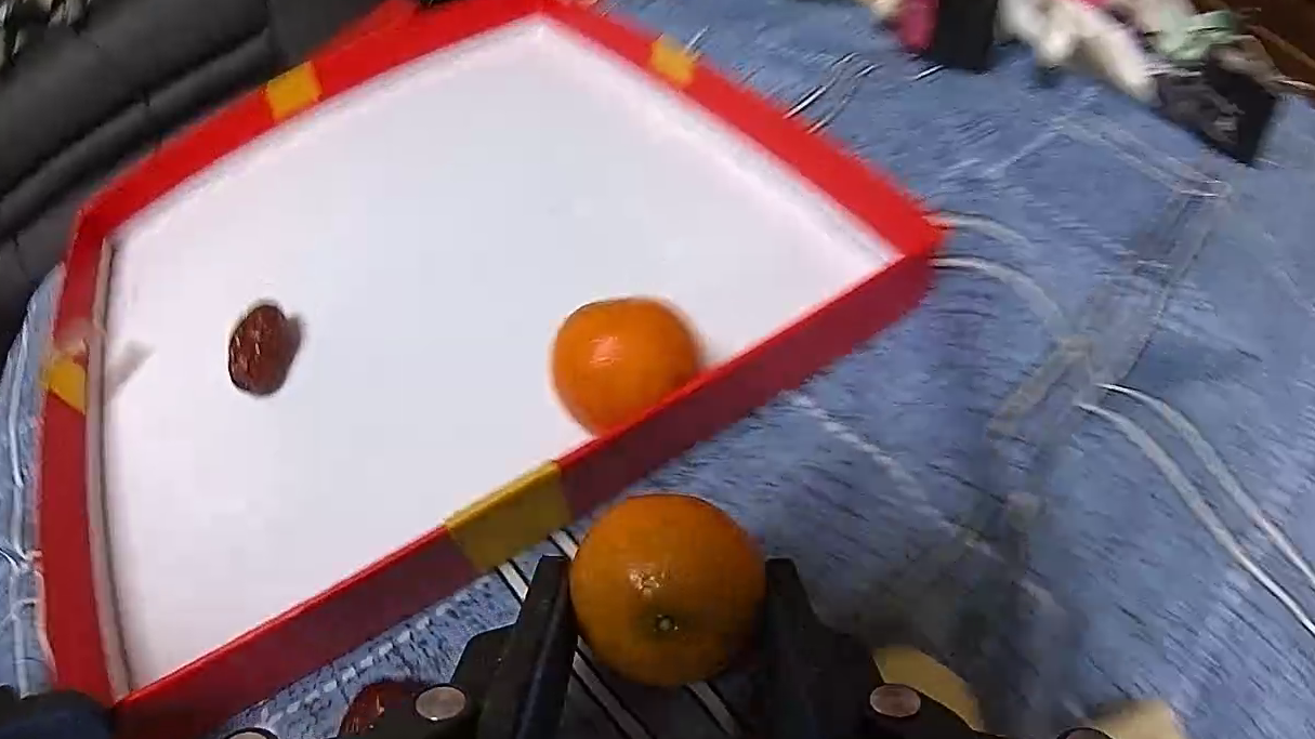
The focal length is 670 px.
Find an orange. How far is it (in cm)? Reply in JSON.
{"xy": [665, 577], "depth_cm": 9.3}
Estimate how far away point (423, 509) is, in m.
0.153
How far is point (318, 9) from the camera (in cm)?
81.9
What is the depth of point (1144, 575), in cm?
13.0
